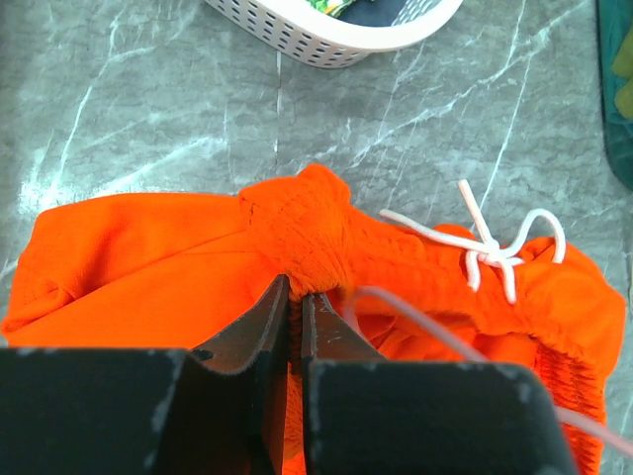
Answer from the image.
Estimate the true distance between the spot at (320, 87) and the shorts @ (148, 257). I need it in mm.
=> About 170 mm.
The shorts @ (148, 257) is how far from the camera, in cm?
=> Estimated at 24.4 cm.
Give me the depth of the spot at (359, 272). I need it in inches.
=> Looks like 8.9 in.
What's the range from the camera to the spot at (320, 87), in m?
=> Looks like 0.284 m.
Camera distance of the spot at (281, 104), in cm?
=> That's 27.6 cm.
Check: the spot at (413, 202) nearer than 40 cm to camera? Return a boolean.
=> True
